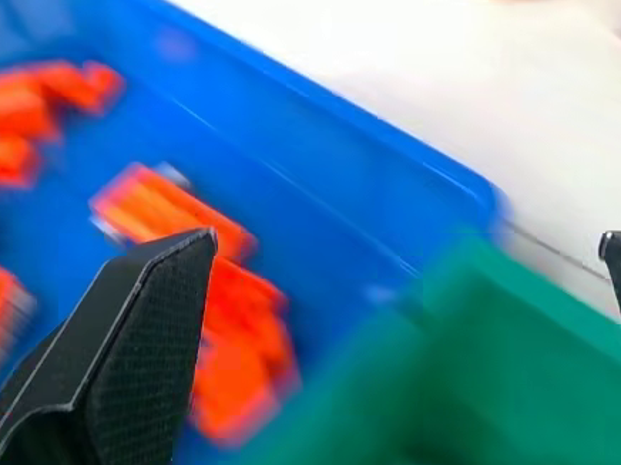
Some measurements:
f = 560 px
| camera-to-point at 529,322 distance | 6.1 inches. |
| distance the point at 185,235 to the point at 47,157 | 9.8 inches. |
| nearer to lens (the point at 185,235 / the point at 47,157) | The point at 185,235. |
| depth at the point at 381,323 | 5.9 inches. |
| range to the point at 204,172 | 11.3 inches. |
